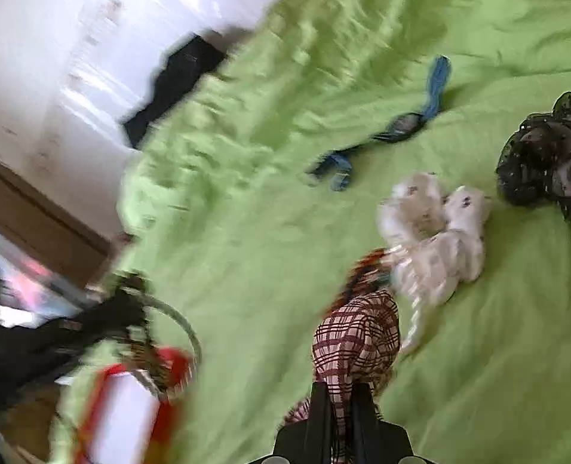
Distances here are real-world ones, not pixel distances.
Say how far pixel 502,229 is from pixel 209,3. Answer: 32.1 in
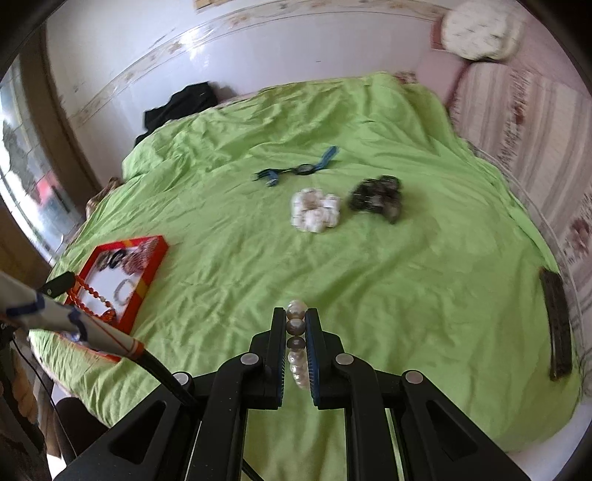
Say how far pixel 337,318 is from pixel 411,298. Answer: 3.7 in
